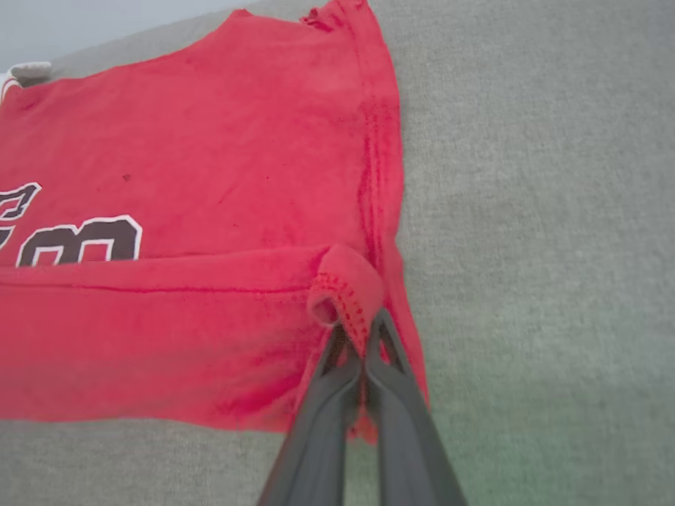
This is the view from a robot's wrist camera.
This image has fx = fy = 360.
farther from lens, point column 539, row 312 or point column 45, row 463 ... point column 45, row 463
point column 615, row 137 depth value ... 16.7 centimeters
depth reading for point column 529, row 186 ... 16.6 centimeters
point column 131, row 457 camera range ... 16.2 centimeters
point column 146, row 394 distance to camera ... 15.9 centimeters
point column 227, row 255 depth from viewpoint ... 17.2 centimeters
